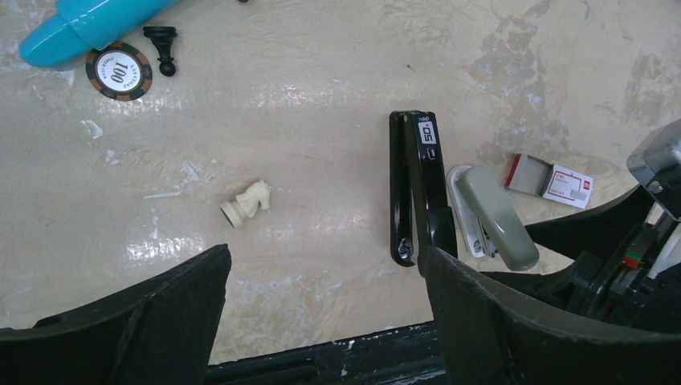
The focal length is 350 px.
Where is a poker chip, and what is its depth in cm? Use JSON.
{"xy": [116, 66], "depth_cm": 23.9}
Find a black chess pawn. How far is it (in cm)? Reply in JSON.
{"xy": [161, 35], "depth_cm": 23.4}
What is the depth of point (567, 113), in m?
0.383
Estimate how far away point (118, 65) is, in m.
0.239
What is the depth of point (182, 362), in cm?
10.2
